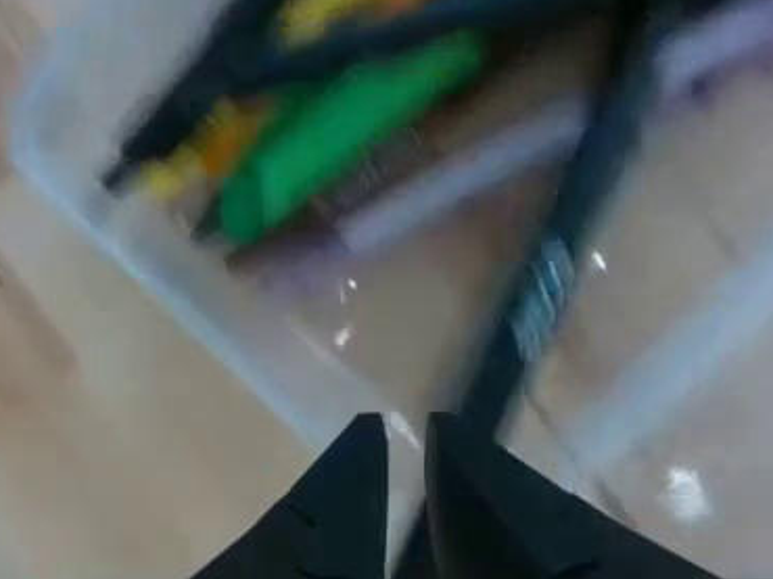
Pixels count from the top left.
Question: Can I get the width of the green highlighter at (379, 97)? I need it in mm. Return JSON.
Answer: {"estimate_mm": 16}

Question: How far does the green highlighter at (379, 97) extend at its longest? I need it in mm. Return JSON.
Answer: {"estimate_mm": 66}

